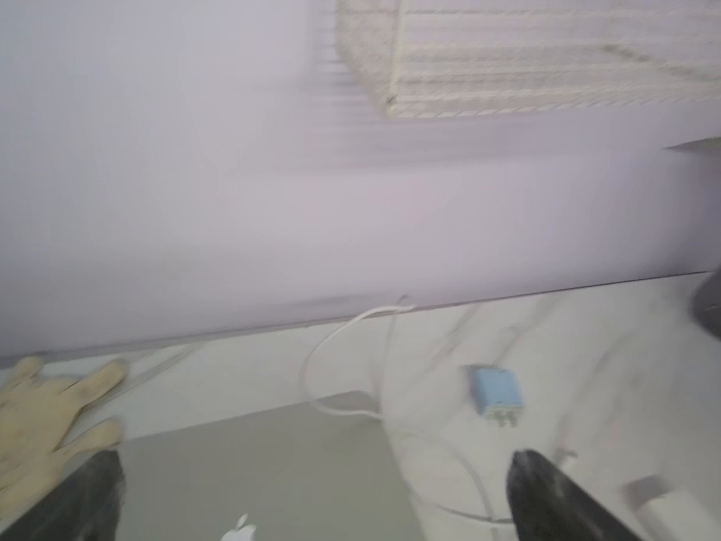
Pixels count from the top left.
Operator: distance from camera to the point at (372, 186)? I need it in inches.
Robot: 17.8
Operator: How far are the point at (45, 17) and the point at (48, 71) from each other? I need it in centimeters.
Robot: 4.0
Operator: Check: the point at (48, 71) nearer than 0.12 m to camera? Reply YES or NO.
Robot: NO
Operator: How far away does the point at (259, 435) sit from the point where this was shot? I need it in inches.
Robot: 16.0
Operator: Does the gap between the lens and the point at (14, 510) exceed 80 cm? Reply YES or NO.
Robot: NO
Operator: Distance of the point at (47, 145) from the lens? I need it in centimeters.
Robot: 33.3
